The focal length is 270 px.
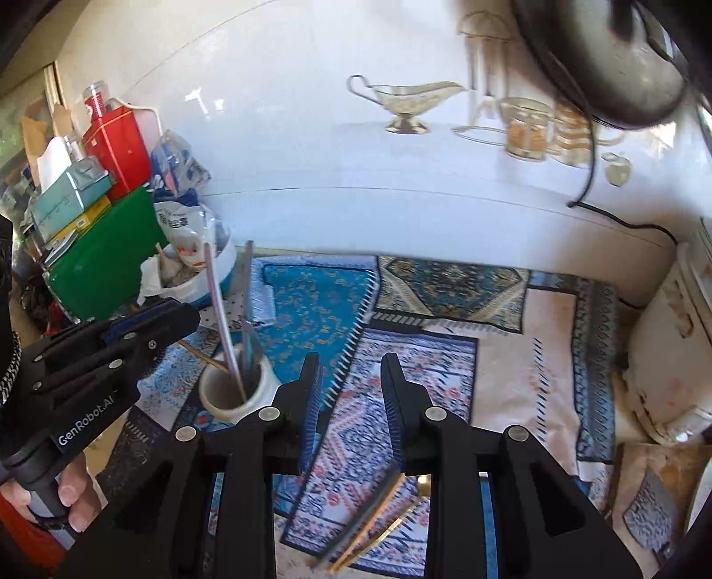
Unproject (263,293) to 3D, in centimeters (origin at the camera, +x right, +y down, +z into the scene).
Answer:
(-14.8, -0.2, 46.6)

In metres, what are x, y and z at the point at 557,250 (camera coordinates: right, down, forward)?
(0.306, -0.063, 0.311)

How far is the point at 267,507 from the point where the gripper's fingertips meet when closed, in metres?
0.086

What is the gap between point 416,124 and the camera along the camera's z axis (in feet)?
0.895

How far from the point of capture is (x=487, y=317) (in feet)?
1.284

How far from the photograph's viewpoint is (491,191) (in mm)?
298

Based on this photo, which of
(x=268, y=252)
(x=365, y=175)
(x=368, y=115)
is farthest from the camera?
(x=268, y=252)

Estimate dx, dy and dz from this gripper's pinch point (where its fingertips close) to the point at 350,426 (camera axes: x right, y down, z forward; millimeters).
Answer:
(2, 127, 186)

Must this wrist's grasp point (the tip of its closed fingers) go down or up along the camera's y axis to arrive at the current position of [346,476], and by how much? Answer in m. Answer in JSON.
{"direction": "down", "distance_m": 0.177}

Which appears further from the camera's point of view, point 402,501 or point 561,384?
point 561,384

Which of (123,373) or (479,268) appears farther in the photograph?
(479,268)

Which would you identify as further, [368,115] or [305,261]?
[305,261]

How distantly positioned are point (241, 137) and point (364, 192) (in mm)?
213

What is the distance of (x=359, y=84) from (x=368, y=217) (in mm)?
197

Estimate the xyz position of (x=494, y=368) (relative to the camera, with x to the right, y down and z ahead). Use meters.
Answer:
(0.202, 0.102, 0.332)

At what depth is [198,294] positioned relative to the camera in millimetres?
420

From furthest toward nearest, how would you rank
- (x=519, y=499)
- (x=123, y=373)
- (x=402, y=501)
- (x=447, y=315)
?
1. (x=447, y=315)
2. (x=402, y=501)
3. (x=123, y=373)
4. (x=519, y=499)

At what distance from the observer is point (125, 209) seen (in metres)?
0.393

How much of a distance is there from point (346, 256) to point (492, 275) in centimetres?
23.5

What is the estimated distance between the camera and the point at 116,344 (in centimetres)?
9.8

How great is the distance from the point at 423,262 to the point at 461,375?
0.175 meters

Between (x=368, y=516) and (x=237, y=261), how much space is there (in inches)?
20.05

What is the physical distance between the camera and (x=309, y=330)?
428 millimetres

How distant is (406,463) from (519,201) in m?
0.348

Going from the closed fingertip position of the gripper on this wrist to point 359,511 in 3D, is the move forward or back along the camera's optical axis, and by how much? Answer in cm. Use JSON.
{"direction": "forward", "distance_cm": 10.9}

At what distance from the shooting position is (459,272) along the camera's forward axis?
0.388 meters

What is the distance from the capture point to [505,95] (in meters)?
0.204
